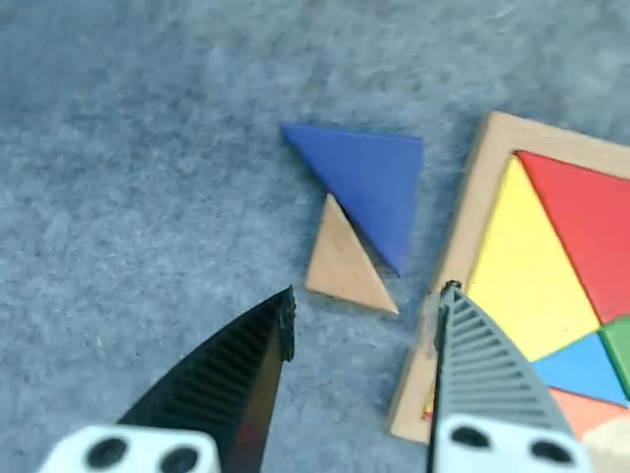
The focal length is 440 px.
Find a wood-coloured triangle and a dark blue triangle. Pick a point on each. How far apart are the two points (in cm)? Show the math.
Wood-coloured triangle: at (342, 271), depth ≈ 15.2 cm
Dark blue triangle: at (368, 171), depth ≈ 14.5 cm
Difference in the image plane ≈ 3.4 cm
Depth difference = 15.2 − 14.5 = 0.7 cm
Total distance = √(difference in the image plane² + depth difference²) = √(3.4² + 0.7²) = 3.5 cm
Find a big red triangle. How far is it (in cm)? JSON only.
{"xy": [585, 201], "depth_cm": 14.8}
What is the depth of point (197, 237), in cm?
15.9
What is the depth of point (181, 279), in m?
0.162
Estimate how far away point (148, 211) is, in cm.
15.7
